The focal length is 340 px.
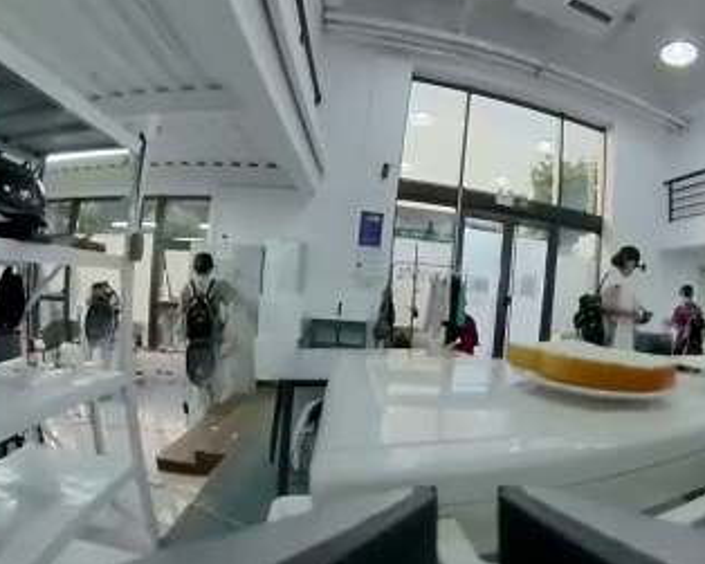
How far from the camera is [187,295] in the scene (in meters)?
3.373

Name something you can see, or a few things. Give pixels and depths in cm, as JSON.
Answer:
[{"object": "oven", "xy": [495, 421], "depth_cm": 16.5}]

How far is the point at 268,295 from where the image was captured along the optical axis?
3983 mm

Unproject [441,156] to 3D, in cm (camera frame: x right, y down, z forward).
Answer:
(118.4, -183.3, 465.8)

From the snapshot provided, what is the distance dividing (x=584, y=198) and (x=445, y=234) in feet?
8.194

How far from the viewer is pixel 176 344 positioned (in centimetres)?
456.7

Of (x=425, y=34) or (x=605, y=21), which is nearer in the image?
(x=605, y=21)

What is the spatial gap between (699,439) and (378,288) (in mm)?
4256

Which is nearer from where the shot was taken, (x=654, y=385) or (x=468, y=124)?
(x=654, y=385)

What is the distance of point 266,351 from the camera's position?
12.867 ft

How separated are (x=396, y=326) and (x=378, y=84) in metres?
3.341

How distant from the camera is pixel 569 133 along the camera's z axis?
15.105 ft

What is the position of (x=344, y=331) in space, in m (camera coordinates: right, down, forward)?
(-0.108, 0.607, 4.267)

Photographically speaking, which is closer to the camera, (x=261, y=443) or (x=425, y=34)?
(x=261, y=443)

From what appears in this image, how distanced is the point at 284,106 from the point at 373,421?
282.5 cm

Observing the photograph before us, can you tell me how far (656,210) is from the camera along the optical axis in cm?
420.0

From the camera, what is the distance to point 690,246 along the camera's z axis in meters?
3.589

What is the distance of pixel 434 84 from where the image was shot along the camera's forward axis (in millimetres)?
4707
